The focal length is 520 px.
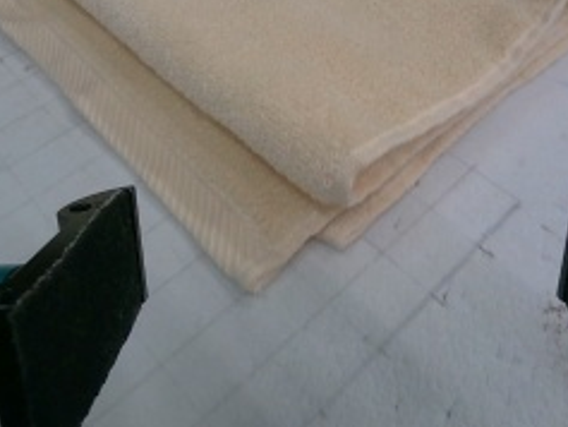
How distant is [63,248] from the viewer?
0.076m

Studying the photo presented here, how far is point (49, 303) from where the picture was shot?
0.071m

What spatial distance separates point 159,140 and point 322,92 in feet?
0.220

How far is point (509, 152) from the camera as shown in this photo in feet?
0.609

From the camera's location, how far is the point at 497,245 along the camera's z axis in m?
0.165

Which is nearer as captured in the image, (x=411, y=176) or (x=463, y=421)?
(x=463, y=421)

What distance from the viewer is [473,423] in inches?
5.35

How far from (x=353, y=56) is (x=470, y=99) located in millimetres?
42

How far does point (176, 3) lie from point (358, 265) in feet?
0.386

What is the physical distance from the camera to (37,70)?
219 mm

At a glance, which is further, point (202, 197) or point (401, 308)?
point (202, 197)

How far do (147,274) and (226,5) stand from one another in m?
0.103

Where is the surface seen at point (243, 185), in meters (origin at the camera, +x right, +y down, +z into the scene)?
(-0.014, -0.010, 0.180)

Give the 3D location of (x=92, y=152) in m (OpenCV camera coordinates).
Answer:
(-0.071, -0.023, 0.193)

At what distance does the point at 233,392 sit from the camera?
14.3cm

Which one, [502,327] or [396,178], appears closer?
[502,327]

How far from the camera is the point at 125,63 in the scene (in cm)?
21.7

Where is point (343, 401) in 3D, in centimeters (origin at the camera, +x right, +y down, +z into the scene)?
(1.6, 5.0, 14.0)

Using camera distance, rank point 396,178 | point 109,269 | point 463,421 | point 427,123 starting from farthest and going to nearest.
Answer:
point 396,178
point 427,123
point 463,421
point 109,269

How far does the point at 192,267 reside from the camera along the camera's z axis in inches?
6.51

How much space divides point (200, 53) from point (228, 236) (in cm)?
6.3

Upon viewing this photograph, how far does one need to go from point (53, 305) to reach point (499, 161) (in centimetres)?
15.9

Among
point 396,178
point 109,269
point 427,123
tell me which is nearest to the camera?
point 109,269
